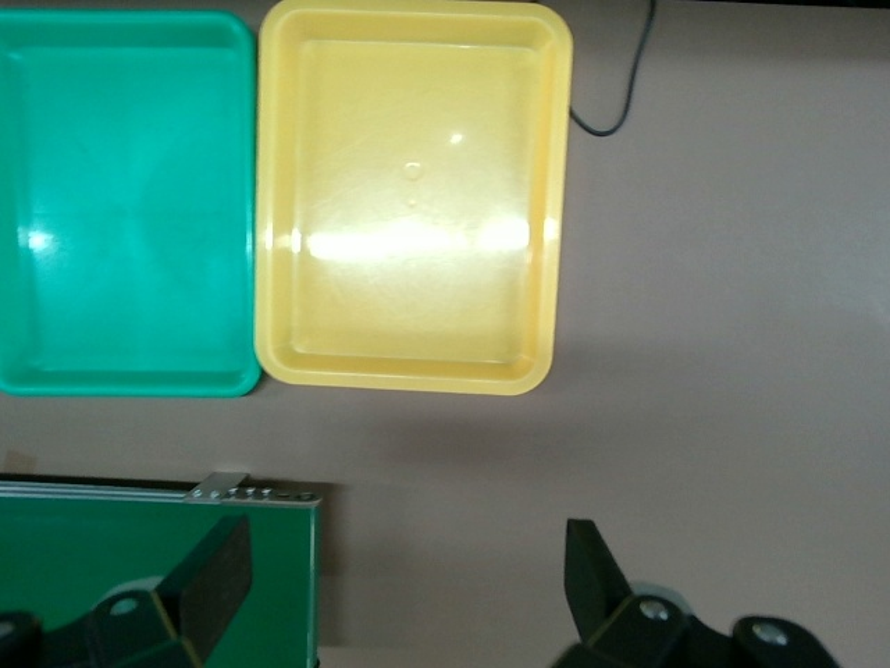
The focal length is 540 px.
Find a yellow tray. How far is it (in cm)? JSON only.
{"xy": [415, 114], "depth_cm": 48.4}
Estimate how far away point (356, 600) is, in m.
0.528
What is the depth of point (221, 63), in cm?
48.2
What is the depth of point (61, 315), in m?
0.504
